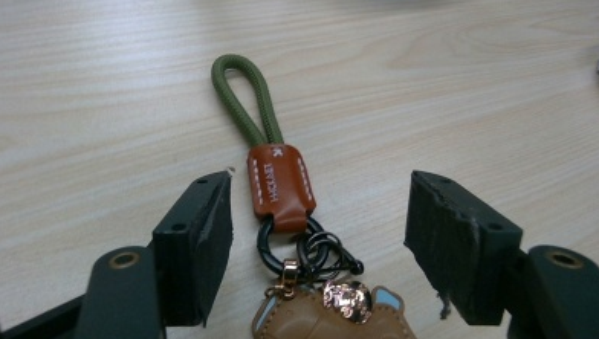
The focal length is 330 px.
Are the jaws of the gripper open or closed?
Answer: The jaws of the gripper are open.
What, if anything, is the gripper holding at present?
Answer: Nothing
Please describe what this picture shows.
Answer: A keychain with a green cord loop, a brown leather piece, dark metal rings and a tan charm lies on a pale wood-grain surface between two black gripper fingers.
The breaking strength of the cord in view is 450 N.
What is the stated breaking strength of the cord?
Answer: The stated breaking strength of the cord is 450 N.
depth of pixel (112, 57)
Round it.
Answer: 17 centimeters.
